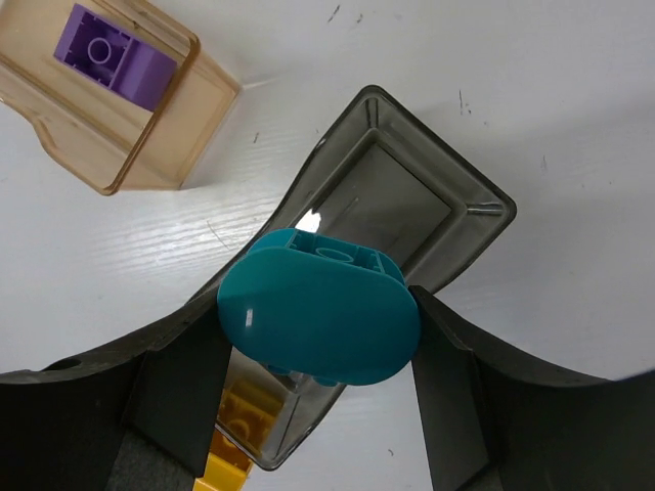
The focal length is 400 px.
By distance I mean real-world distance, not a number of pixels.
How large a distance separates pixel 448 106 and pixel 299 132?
0.084 meters

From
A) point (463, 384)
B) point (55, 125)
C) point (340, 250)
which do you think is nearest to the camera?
point (463, 384)

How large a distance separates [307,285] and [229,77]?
0.167m

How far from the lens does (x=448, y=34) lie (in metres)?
0.215

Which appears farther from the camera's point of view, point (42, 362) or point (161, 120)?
point (42, 362)

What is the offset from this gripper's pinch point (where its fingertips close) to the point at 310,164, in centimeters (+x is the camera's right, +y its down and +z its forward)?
(-0.5, -5.3, 2.3)

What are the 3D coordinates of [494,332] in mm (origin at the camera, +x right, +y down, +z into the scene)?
(90, 52, 228)

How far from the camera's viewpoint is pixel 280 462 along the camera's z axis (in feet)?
0.579

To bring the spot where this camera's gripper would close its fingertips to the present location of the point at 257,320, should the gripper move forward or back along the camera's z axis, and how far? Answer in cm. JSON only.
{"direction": "back", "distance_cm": 3.6}

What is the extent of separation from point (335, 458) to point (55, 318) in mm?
198

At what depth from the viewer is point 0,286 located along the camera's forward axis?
25.6cm

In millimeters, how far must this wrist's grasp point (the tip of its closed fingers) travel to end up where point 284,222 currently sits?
64

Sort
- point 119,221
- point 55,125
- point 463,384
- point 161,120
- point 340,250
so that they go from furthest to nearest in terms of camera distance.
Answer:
point 119,221, point 55,125, point 161,120, point 340,250, point 463,384

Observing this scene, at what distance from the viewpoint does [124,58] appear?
208 mm

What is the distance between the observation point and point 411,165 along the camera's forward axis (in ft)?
0.728

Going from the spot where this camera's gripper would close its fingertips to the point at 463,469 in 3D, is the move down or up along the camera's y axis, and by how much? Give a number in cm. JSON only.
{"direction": "down", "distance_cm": 2.8}

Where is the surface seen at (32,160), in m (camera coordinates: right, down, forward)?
(-0.189, -0.051, 0.247)

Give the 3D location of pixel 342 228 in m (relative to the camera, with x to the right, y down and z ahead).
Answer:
(0.003, -0.008, 0.230)

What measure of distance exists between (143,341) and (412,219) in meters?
0.164

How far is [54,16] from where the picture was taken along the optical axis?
0.236 m

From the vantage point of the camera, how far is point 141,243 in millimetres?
244

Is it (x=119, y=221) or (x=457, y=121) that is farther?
(x=119, y=221)

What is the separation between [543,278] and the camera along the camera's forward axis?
0.731ft

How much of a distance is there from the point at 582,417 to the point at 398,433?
0.214m

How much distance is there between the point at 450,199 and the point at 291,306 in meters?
0.139

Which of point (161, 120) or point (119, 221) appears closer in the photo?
point (161, 120)

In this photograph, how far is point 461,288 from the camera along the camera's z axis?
0.228 meters
